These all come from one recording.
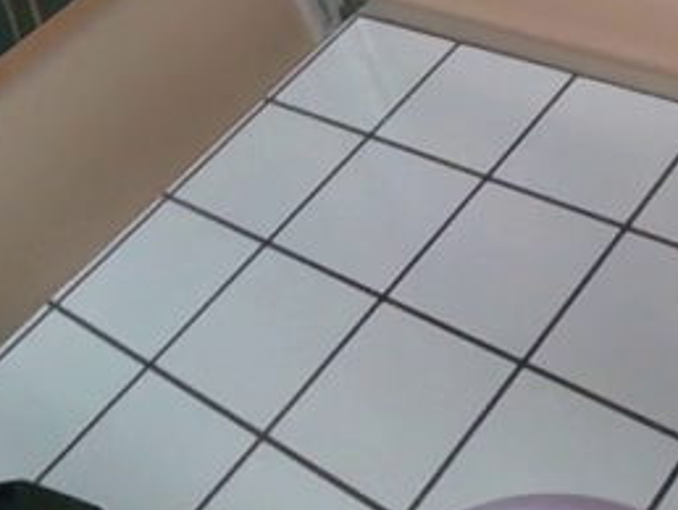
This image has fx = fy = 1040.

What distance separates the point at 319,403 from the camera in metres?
0.556
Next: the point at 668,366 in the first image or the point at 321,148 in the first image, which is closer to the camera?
point at 668,366 in the first image
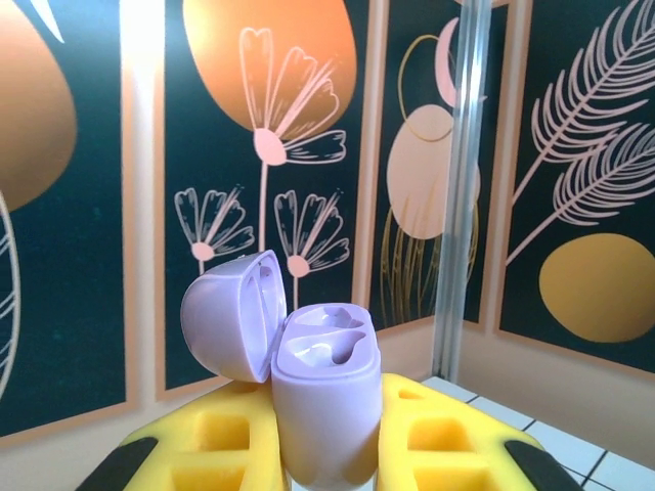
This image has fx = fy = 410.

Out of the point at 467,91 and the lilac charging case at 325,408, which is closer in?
lilac charging case at 325,408
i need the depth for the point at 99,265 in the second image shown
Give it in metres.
0.413
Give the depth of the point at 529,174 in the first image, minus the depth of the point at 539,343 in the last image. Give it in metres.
-0.120
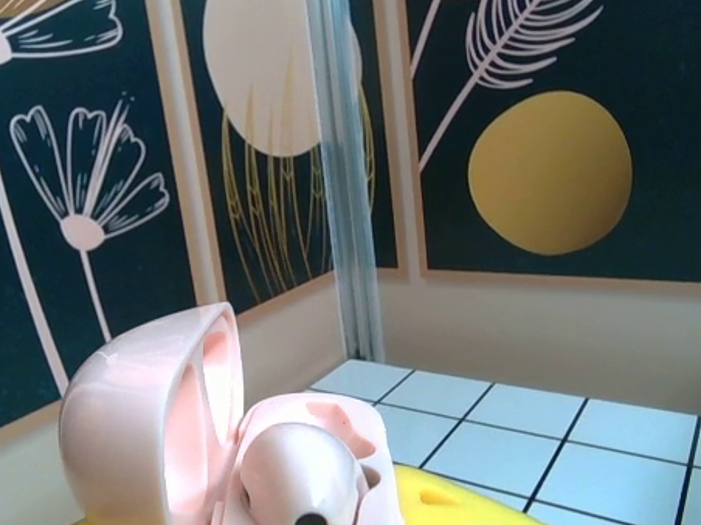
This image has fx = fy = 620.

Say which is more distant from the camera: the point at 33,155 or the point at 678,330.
point at 678,330
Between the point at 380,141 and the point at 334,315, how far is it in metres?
0.241
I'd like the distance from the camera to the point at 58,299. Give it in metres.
0.498
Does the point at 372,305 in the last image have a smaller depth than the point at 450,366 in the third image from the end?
No.
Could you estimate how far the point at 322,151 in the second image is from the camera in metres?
0.589
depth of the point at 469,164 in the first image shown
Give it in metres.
0.635
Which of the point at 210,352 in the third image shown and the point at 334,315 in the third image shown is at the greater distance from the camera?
point at 334,315 in the third image shown
